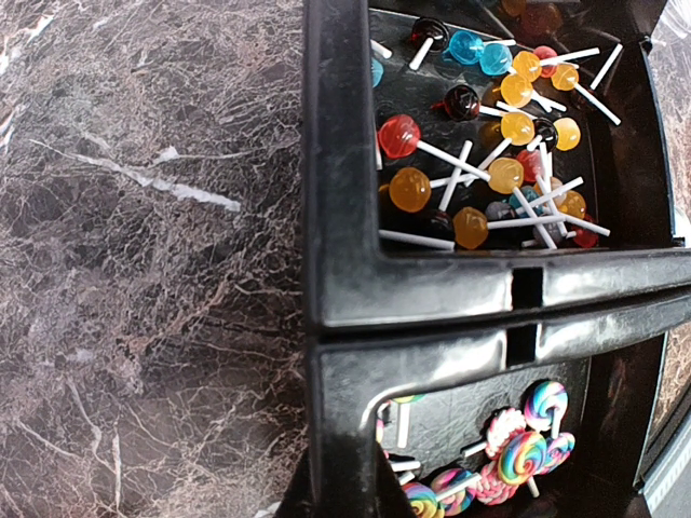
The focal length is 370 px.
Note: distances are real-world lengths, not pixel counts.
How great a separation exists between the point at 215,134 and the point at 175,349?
9.7 centimetres

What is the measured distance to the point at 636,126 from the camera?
125mm

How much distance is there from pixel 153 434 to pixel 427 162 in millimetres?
164

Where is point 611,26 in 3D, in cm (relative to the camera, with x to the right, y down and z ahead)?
(12.9, -10.9, 11.5)

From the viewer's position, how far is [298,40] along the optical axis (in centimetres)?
16.5

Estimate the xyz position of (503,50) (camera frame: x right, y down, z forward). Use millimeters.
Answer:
(70, -87, 126)

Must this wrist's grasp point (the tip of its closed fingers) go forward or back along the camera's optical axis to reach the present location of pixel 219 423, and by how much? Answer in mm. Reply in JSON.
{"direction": "forward", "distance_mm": 58}

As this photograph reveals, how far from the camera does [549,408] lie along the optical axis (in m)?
0.14

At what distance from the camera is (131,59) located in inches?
5.73

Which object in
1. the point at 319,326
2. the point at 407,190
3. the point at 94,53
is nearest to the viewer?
the point at 319,326

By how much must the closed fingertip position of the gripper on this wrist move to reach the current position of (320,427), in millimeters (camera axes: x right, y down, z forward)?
(-5, -30, -43)

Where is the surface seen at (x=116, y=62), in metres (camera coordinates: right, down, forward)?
(-0.109, -0.099, 0.144)

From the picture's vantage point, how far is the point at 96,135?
0.14 meters

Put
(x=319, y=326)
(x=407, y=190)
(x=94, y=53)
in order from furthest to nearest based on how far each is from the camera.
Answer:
1. (x=94, y=53)
2. (x=407, y=190)
3. (x=319, y=326)

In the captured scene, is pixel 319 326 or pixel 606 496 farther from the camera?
pixel 606 496

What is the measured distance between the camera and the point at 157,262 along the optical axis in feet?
0.48

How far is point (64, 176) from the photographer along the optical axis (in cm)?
13.7

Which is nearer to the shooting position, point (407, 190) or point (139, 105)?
point (407, 190)

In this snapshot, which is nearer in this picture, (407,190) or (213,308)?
(407,190)

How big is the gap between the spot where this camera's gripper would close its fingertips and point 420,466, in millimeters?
61

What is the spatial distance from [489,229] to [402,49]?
79mm

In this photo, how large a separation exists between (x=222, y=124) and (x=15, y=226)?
11.4cm

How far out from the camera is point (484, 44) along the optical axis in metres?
0.13

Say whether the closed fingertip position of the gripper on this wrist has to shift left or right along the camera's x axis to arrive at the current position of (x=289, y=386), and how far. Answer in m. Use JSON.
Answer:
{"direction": "left", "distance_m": 0.023}

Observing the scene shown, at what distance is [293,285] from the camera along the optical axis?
0.16 metres

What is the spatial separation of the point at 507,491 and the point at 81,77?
28.9cm

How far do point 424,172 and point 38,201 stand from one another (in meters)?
0.17
